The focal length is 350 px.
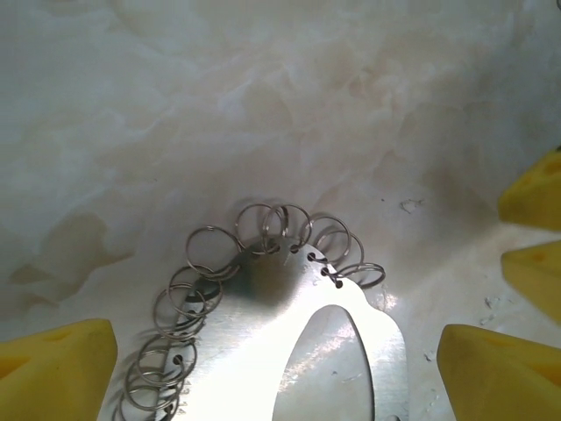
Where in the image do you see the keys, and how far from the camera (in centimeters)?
[262,228], 15.8 centimeters

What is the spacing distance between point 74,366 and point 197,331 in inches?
2.93

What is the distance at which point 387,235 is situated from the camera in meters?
0.174

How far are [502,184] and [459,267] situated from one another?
0.055 m

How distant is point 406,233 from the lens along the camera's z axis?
177mm

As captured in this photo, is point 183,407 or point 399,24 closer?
point 183,407

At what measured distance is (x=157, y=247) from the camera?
0.147 meters

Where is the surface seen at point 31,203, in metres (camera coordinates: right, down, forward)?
(-0.097, -0.004, 0.136)

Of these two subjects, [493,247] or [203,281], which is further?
[493,247]

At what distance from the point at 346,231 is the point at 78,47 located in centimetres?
14.4

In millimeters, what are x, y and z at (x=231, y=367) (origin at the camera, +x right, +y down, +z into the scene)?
(-19, 68, 151)

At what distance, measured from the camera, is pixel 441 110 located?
0.186 m

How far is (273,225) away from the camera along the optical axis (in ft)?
0.524

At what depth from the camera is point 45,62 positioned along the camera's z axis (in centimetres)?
14.0

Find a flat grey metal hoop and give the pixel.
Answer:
(255, 324)

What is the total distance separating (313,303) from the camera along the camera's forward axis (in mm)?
161

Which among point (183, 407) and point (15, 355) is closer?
point (15, 355)

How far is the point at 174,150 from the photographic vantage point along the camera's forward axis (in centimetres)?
15.1

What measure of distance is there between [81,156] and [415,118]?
16.2 centimetres
